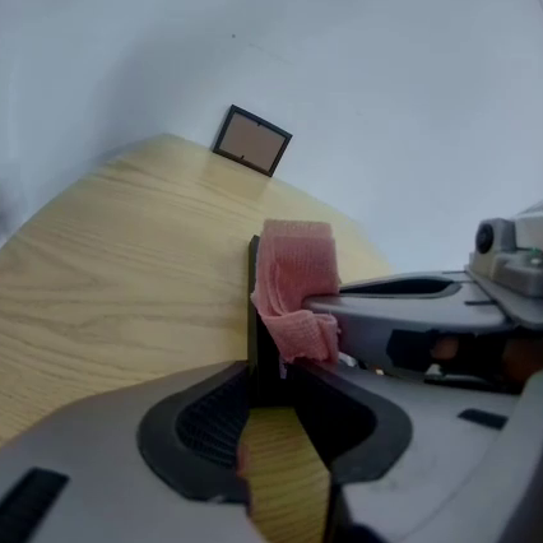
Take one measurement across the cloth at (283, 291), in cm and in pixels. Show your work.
Actual size ≈ 5.1 cm
Endpoints: (254, 291), (338, 291)
Apparent size = 338 − 254 = 84 px
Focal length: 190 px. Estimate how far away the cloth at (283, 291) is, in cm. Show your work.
Depth = focal length × actual size ÷ apparent size = 190 × 5.1 ÷ 84 = 11.5 cm
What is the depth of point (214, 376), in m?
0.080
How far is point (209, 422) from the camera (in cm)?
6.2
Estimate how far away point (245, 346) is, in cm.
12.1
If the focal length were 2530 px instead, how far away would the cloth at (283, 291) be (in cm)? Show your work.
Depth = focal length × actual size ÷ apparent size = 2530 × 5.1 ÷ 84 = 153.6 cm
